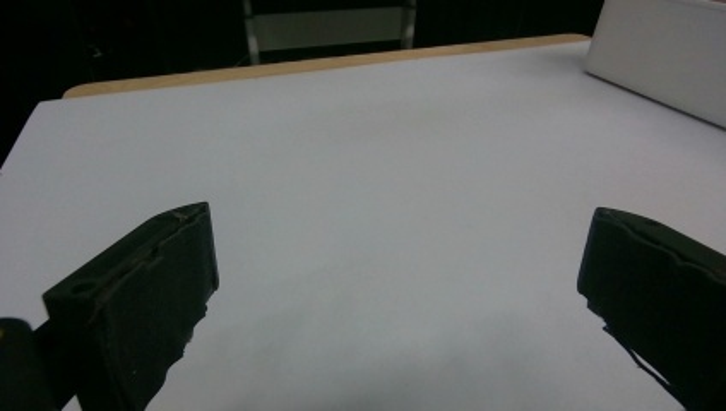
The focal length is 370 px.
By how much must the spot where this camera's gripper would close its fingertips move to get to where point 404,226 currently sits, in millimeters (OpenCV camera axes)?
(16, 5, 113)

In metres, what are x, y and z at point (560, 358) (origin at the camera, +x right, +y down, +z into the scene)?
(0.088, 0.068, 0.164)

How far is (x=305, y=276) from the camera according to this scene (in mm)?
194

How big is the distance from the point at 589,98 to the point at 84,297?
45.6 cm

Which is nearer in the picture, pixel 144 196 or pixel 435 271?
pixel 435 271

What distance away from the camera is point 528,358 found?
16.4 cm

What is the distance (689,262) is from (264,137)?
283mm

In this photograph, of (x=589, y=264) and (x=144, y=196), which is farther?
(x=144, y=196)

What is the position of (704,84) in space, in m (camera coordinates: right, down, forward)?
(0.318, -0.113, 0.344)

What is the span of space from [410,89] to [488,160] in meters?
0.143

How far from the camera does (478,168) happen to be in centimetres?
27.8

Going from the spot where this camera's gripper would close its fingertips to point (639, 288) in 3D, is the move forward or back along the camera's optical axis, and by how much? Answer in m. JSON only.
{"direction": "back", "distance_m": 0.039}

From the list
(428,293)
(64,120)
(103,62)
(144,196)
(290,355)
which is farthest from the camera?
(103,62)

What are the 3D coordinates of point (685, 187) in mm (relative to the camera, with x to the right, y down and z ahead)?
(236, -14, 269)

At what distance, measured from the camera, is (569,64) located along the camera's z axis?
1.550ft

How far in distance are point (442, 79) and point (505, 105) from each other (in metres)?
0.083

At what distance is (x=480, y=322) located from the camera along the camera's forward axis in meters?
0.177

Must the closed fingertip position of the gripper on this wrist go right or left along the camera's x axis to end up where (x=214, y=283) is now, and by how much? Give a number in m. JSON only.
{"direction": "left", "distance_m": 0.046}

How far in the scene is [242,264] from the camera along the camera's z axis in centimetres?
19.9

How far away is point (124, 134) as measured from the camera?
0.987ft

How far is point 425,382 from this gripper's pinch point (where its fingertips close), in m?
0.079

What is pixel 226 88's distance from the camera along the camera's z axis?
0.379 meters

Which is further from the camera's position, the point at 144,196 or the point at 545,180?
the point at 545,180

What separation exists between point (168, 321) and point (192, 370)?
99 mm

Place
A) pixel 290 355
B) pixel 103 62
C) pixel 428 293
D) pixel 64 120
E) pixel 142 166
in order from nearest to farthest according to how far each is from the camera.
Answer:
pixel 290 355 → pixel 428 293 → pixel 142 166 → pixel 64 120 → pixel 103 62

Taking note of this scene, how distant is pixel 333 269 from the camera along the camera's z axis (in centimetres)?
19.9

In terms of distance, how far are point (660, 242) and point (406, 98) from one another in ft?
1.061
